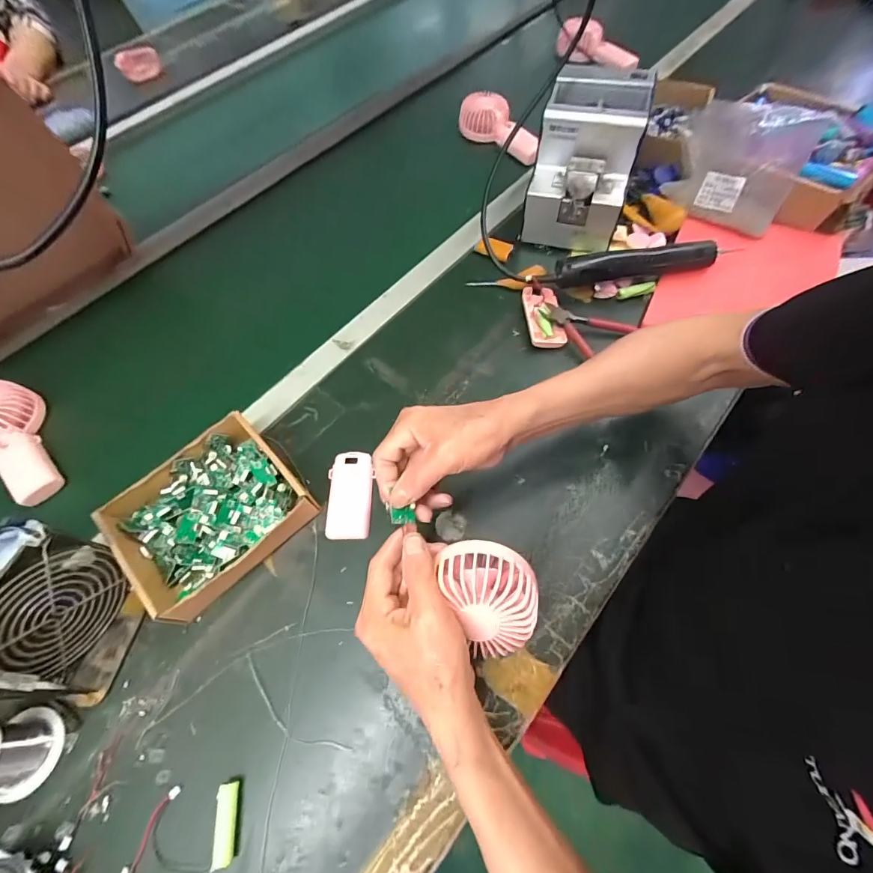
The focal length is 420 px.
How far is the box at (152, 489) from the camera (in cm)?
42.6
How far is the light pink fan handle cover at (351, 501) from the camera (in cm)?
45.2
